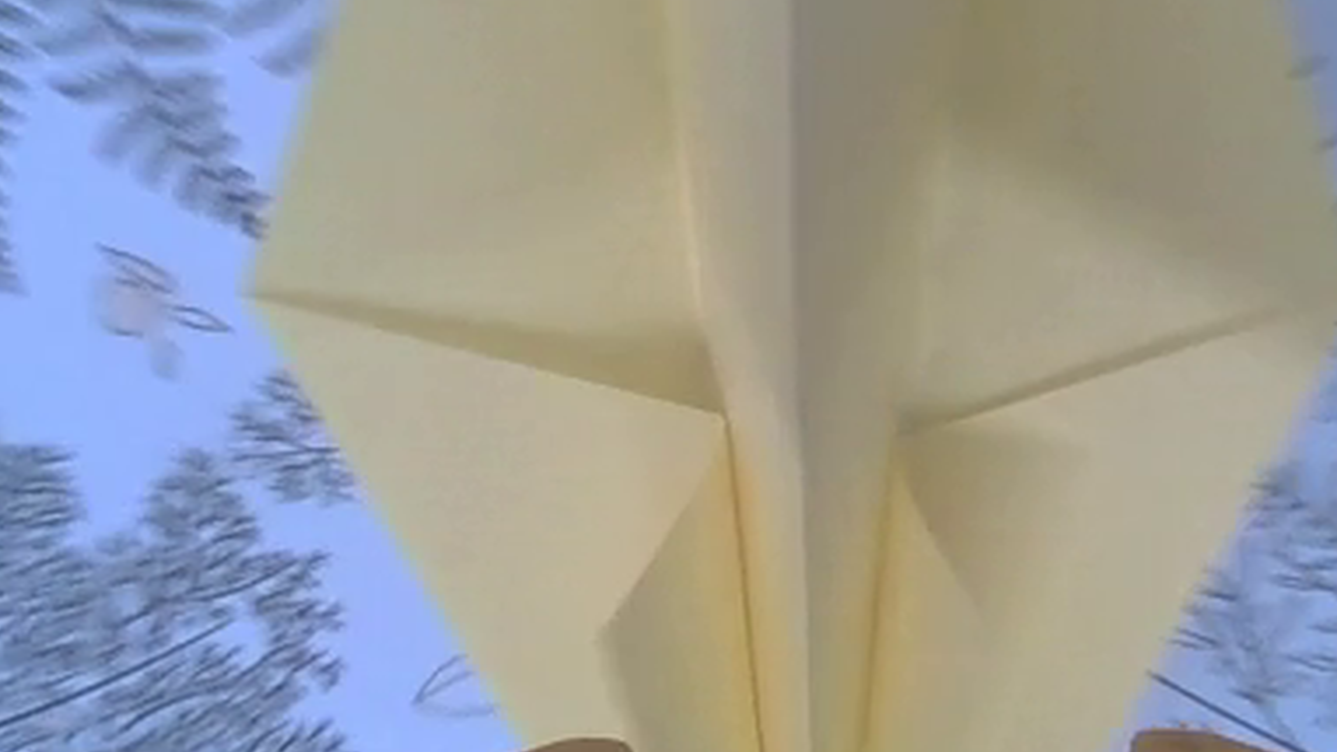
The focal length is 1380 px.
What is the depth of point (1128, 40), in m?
0.158
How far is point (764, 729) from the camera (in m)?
0.158
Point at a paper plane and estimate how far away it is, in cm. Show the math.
Pixel: (803, 173)
Opposite edges: (298, 116), (1281, 441)
Size in pixels = √((1281 − 298)² + (441 − 116)²) = 1035 px
True size ≈ 11.3 cm
Depth = focal length × true size ÷ size in pixels = 1380 × 11.3 ÷ 1035 = 15.1 cm
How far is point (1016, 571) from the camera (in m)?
0.158
